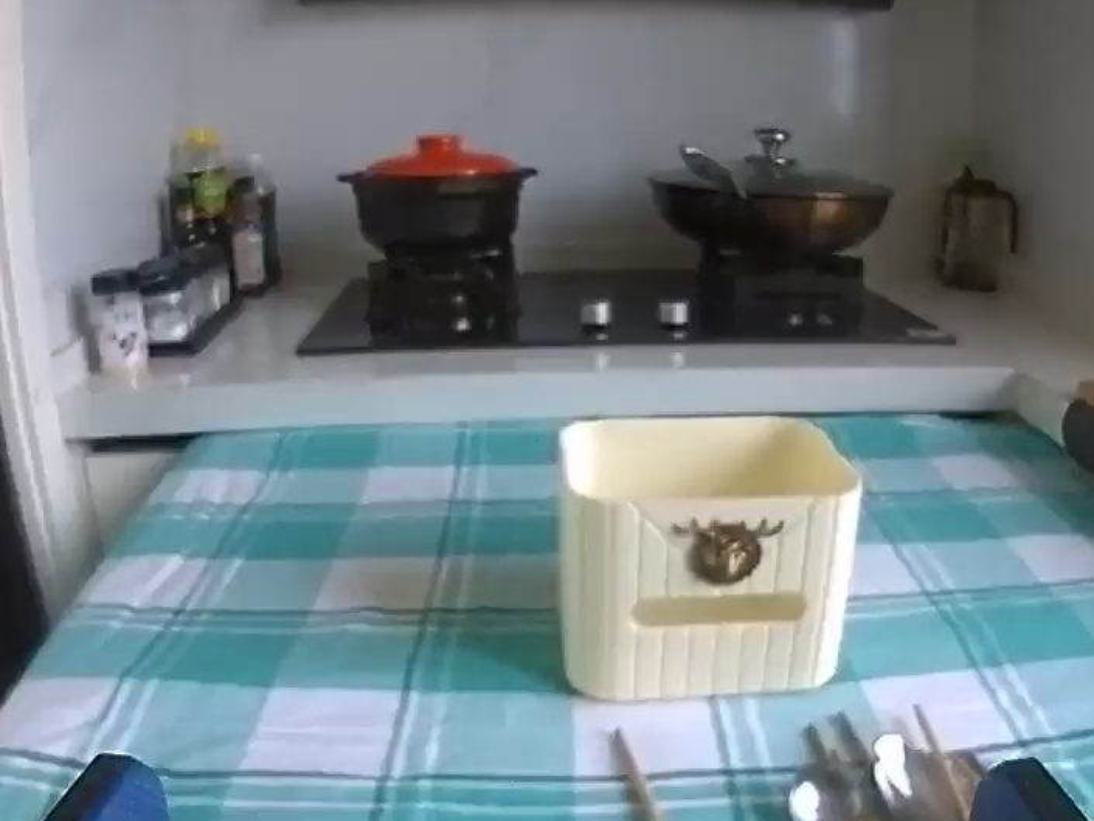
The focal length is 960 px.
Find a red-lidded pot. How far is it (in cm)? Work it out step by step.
Location: (446, 196)
Opposite edges: (354, 193), (519, 193)
Size in pixels = 519 − 354 = 165 px
Actual size ≈ 20.1 cm
Depth = focal length × actual size ÷ size in pixels = 960 × 20.1 ÷ 165 = 116.9 cm
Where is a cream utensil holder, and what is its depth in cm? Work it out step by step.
Location: (705, 533)
Opposite edges: (560, 560), (850, 557)
Size in pixels = √((850 − 560)² + (560 − 557)²) = 290 px
Actual size ≈ 15.8 cm
Depth = focal length × actual size ÷ size in pixels = 960 × 15.8 ÷ 290 = 52.3 cm
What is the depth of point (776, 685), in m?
0.537
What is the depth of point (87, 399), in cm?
91.2
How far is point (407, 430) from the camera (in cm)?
93.4
